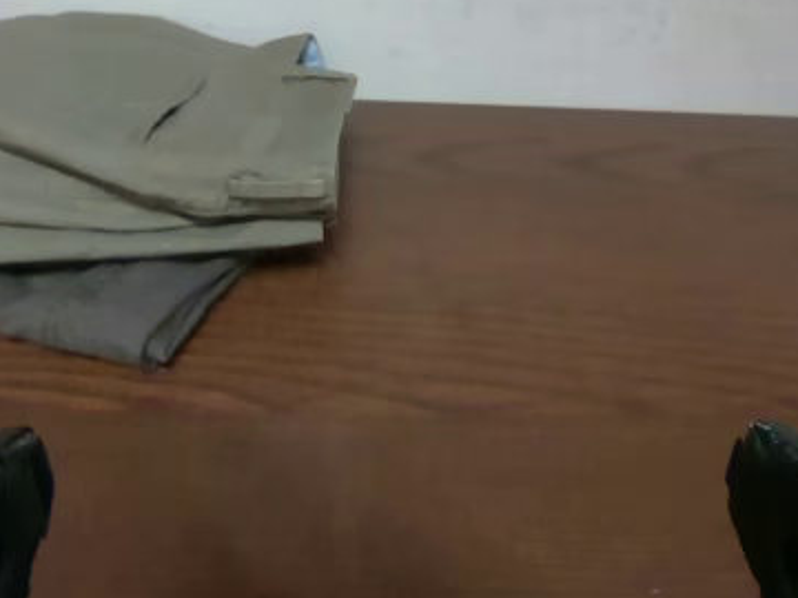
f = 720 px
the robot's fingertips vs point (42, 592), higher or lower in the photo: higher
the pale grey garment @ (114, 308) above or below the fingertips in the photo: above
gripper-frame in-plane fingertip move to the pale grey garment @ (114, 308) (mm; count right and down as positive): -130, 119
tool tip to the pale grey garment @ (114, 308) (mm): 274
